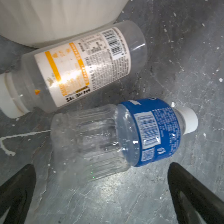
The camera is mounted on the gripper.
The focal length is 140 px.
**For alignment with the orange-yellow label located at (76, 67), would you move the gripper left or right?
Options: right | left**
left

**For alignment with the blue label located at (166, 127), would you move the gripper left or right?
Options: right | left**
right

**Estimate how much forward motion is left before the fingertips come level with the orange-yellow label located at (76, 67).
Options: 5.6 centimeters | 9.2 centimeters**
5.6 centimeters

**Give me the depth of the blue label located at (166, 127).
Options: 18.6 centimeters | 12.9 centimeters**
12.9 centimeters

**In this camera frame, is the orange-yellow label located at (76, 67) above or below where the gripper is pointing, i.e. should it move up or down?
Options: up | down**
up

